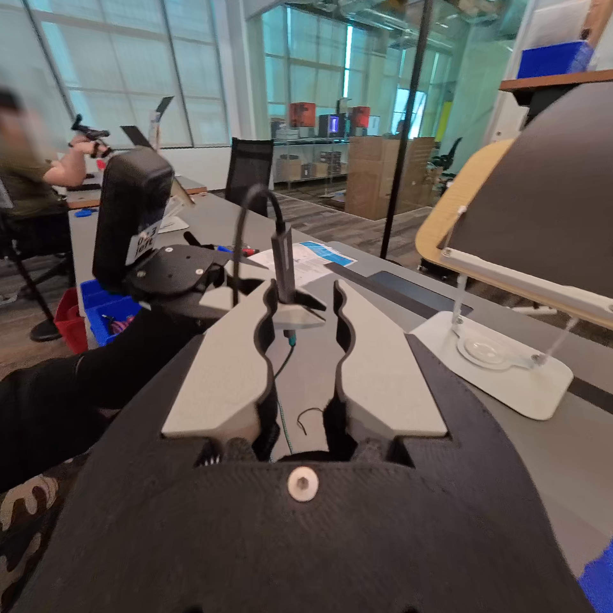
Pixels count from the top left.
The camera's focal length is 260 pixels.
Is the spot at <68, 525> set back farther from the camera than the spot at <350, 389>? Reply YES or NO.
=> NO
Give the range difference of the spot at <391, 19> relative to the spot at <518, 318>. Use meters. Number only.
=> 3.882
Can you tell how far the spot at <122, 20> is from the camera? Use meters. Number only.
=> 3.410
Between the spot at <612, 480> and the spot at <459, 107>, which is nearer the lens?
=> spot at <612, 480>
